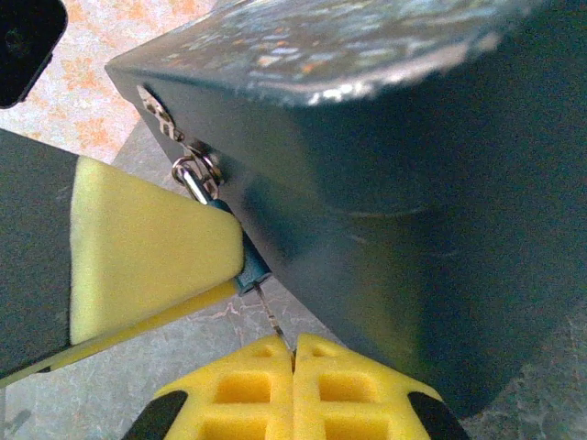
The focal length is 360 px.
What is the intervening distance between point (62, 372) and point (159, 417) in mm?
354

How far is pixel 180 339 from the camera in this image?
0.234 m

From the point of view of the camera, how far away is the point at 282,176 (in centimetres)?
6.2

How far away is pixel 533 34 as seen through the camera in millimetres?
39

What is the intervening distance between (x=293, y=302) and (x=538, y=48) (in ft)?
0.531

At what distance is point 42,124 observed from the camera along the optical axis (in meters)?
0.560

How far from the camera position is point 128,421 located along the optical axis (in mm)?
231

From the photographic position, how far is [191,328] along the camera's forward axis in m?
0.232

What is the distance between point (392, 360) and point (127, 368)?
0.244 metres

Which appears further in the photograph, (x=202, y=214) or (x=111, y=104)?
(x=111, y=104)

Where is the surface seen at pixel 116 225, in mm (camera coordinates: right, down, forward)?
(-36, 2, 72)

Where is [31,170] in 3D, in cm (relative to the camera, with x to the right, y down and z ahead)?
(-5.1, -0.9, 6.9)

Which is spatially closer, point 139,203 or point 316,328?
point 139,203

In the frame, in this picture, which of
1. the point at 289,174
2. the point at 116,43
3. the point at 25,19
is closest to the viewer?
the point at 289,174

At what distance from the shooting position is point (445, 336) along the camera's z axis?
0.221 ft

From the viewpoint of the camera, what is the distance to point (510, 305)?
69 millimetres

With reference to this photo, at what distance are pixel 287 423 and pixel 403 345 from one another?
3.0 cm
